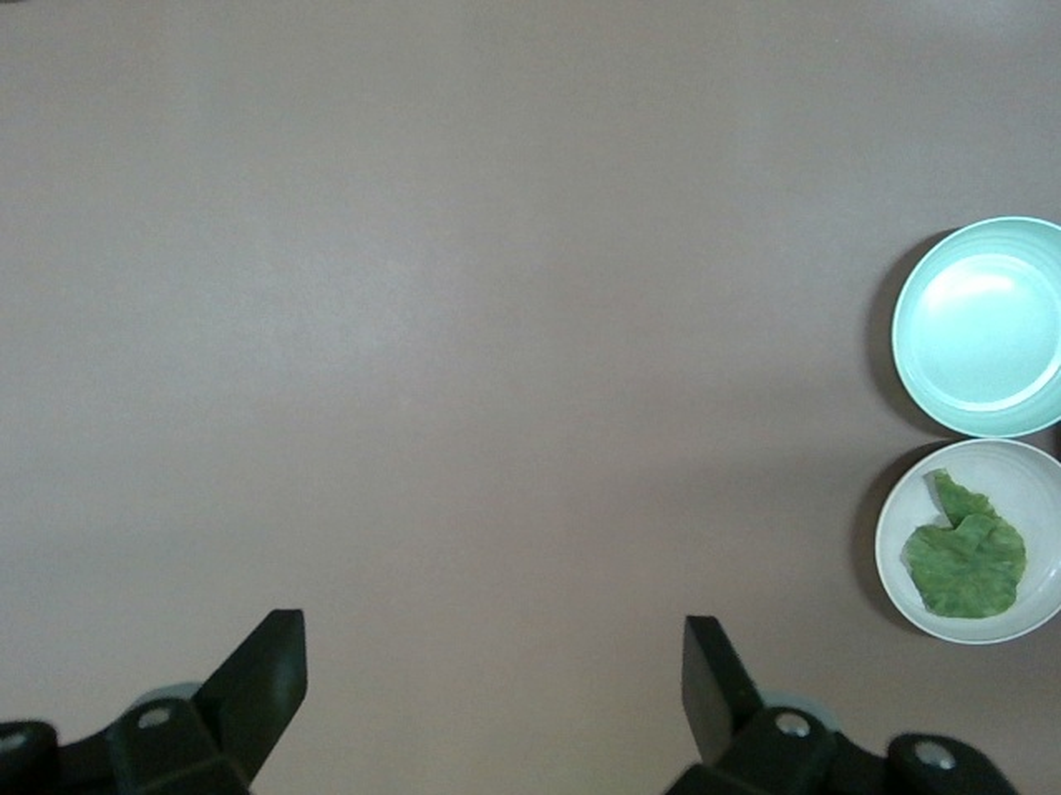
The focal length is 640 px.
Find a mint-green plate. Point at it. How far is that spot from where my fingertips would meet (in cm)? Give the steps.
Where the fingertips would meet: pixel (495, 647), depth ≈ 16.4 cm
Mint-green plate: pixel (978, 310), depth ≈ 58.7 cm
Forward = object depth - fingertip depth = 58.7 - 16.4 = 42.3 cm
Right of the fingertips ≈ 41.9 cm
Down from the fingertips ≈ -14.9 cm
Straight-line distance = √(forward² + right² + down²) = √(42.3² + 41.9² + (-14.9)²) = 61.4 cm
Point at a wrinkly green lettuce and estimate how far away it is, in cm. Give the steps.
Pixel: (967, 567)
Edge pixels: (943, 615), (989, 501)
Size in the image = √((989 - 943)² + (615 - 501)²) = 123 px
Physical size ≈ 11.6 cm
Distance from the camera = focal length · physical size / size in the image = 640 · 11.6 / 123 = 60.4 cm
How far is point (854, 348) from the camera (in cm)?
60.0
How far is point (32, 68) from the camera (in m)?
0.589
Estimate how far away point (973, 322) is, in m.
0.588
